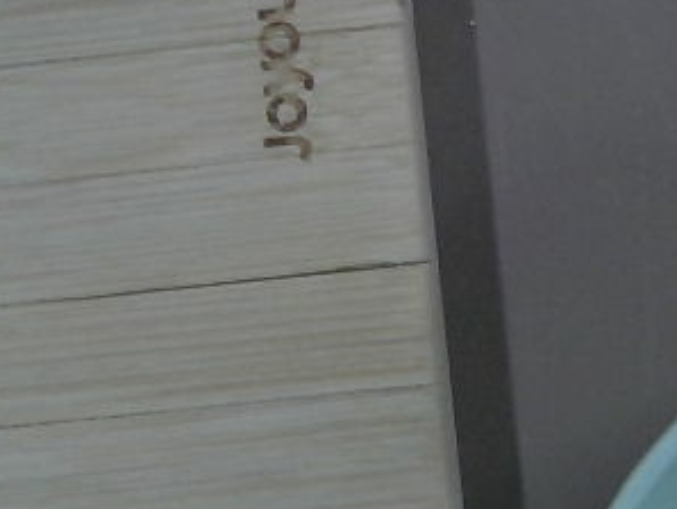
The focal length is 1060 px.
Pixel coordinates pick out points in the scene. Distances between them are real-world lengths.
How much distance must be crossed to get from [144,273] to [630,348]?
94 mm

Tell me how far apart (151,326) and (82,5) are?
0.200 feet

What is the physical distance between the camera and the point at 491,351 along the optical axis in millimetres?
207

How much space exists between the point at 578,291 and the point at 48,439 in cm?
10.3

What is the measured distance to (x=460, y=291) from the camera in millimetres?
208

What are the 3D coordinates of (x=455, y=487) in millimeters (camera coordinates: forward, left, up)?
(195, -22, -43)

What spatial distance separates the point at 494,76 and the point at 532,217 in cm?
2.9

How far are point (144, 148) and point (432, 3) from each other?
0.06 metres

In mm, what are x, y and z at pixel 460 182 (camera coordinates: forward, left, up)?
(208, -24, 14)

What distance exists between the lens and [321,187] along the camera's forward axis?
0.643 ft

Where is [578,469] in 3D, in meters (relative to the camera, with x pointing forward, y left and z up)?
(0.205, -0.047, -0.042)

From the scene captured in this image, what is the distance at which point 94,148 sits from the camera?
7.99 inches

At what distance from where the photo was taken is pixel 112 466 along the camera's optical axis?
20.2 cm

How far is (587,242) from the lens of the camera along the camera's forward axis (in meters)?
0.20

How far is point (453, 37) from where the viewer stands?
209mm

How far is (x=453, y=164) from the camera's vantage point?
0.684 feet

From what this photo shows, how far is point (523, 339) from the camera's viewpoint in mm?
206

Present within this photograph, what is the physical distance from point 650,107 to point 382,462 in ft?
0.28
